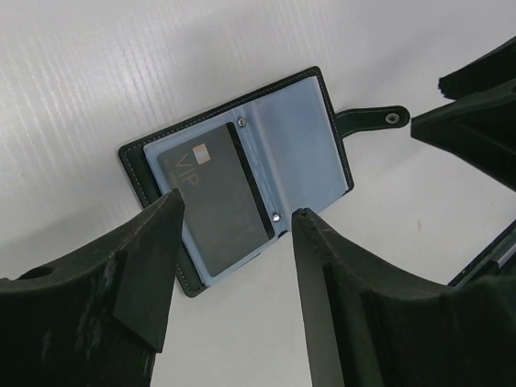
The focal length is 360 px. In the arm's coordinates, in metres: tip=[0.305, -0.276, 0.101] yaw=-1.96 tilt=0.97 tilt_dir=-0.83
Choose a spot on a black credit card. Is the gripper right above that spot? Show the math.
Black credit card: pixel (207, 167)
Spot straight below the gripper: (175, 200)
Offset right in the picture ≈ 0.020 m
Offset up in the picture ≈ 0.019 m
Picture right, in the arm's axes = (cos(yaw), sin(yaw)) = (cos(-1.96), sin(-1.96)) = (-0.379, -0.925)
Picture up, in the arm's axes = (-sin(yaw), cos(yaw)) = (0.925, -0.379)
Move = offset right * picture right + offset up * picture up = 0.020 * (-0.379, -0.925) + 0.019 * (0.925, -0.379) = (0.010, -0.026) m
Target = tip + move = (0.305, -0.276) + (0.010, -0.026) = (0.315, -0.302) m
Length of the move = sqrt(0.010^2 + (-0.026)^2) = 0.028 m
Lined up (within 0.02 m)? 0.028 >= 0.02, so no
